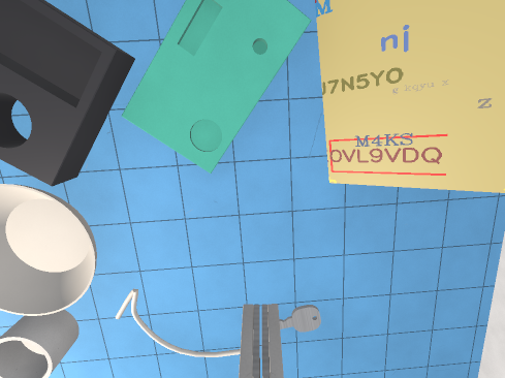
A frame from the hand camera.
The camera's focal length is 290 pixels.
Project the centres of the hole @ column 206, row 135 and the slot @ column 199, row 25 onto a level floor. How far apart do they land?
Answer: 6 centimeters
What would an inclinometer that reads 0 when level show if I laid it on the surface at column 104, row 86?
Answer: 89°
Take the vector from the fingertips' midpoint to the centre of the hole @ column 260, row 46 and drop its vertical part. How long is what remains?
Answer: 12 centimeters
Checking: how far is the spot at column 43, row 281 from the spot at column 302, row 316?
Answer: 20 centimeters
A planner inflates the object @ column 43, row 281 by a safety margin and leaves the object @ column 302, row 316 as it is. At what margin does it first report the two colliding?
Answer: 14 centimeters
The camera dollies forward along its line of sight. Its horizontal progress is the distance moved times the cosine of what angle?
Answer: 75°
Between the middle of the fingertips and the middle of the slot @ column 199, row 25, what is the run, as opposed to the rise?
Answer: 13 centimeters
